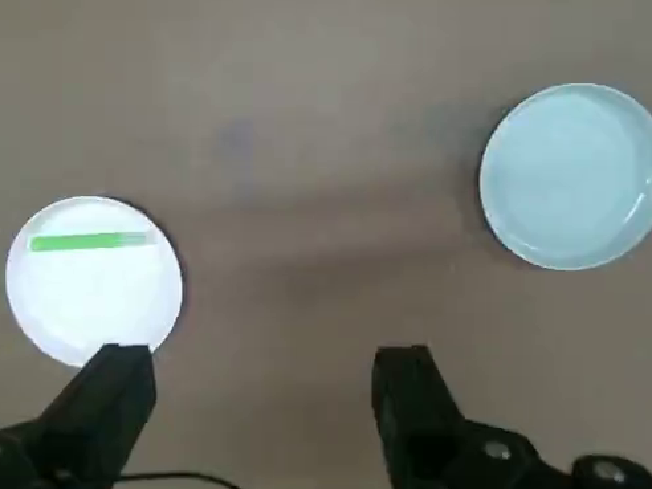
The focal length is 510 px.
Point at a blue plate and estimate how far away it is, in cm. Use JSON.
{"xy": [575, 194], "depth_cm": 51.1}
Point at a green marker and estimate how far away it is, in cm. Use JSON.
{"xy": [89, 243], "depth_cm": 53.0}
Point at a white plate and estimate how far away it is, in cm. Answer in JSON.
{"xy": [94, 301], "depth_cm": 53.7}
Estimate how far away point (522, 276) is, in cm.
52.7
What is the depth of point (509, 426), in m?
0.547
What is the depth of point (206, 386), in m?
0.549
